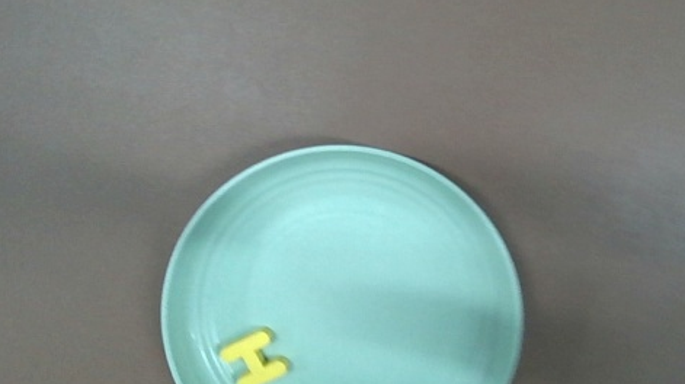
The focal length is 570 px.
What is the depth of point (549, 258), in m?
0.34
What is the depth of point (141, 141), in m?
0.32
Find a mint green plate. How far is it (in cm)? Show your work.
Location: (352, 250)
Endpoints: (162, 317), (521, 317)
Apparent size = 521 - 162 = 359 px
True size ~ 19.8 cm
Depth = focal length * true size / apparent size = 570 * 19.8 / 359 = 31.4 cm
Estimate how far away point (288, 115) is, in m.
0.32
